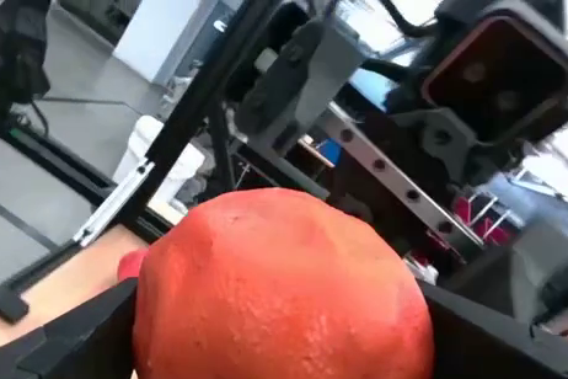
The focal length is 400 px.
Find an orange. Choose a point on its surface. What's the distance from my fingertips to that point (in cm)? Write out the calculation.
Where the fingertips would meet: pixel (267, 291), depth ≈ 10.9 cm
Orange: pixel (283, 308), depth ≈ 6.8 cm
Forward = object depth - fingertip depth = 6.8 - 10.9 = -4.1 cm
Right of the fingertips ≈ -0.1 cm
Down from the fingertips ≈ -0.4 cm
Total distance = √(forward² + right² + down²) = √((-4.1)² + (-0.1)² + (-0.4)²) = 4.1 cm
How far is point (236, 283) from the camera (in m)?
0.070
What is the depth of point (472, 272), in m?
0.154
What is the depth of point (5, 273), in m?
1.481
